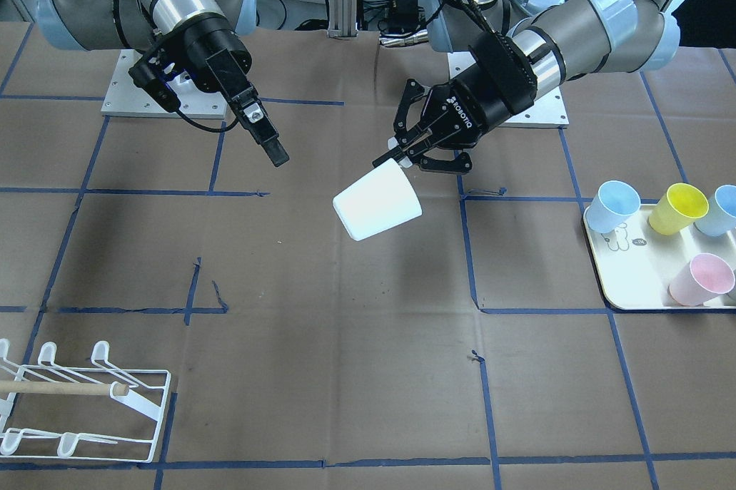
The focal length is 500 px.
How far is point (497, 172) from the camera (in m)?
1.022
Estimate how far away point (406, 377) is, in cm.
80.3
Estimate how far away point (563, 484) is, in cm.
73.7
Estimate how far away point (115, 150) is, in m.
0.997
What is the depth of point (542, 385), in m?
0.806
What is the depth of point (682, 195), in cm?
93.5
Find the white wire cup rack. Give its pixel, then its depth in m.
(129, 426), 0.745 m
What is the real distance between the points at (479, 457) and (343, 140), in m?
0.651
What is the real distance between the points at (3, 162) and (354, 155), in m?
0.689
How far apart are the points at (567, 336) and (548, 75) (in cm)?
48.1
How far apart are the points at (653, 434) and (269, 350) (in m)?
0.619
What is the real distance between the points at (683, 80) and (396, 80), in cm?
68.5
